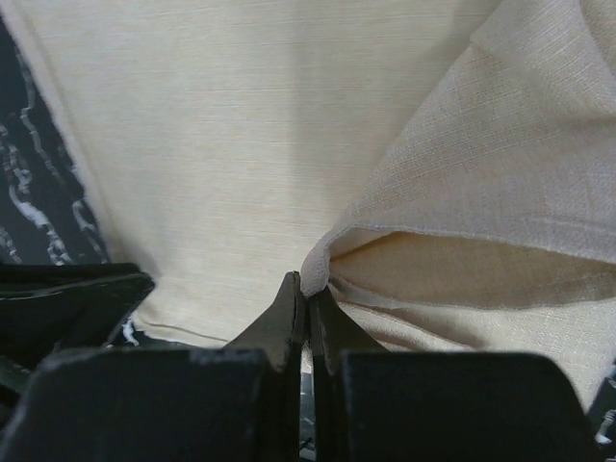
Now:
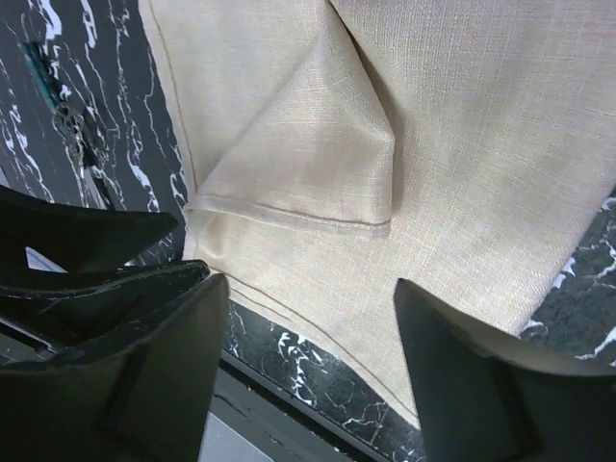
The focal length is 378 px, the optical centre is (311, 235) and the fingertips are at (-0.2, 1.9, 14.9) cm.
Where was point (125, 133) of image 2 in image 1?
[3, 164]
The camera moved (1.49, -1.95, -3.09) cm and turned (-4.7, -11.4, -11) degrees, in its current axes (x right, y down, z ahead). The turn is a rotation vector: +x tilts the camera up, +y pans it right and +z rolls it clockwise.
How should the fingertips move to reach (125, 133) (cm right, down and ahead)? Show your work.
Same point in image 1: (3, 164)
Lens distortion: small
Corrected for the turn = (3, 164) rotated by (4.7, 11.4, 11) degrees = (125, 97)
Shift in y = 97 − 133 = -36 px
Pixels from centre = 97 − 235 = -138 px
Depth = (focal length × move down − pixels from centre × move ahead) ÷ shift = (378 × (-1.95) − (-138) × (-3.09)) ÷ (-36) = (-737.1 − 426.42) ÷ (-36) = -1163.52 ÷ (-36) = 32.3 cm
Right of the camera ≈ -16.0 cm
Down from the camera ≈ -8.8 cm
Offset = (right, down, depth) − fingertips = (-16.0, -8.8, 32.3) − (-0.2, 1.9, 14.9) = (-15.8, -10.7, 17.4) cm
Would the fingertips close on that exact spot? no
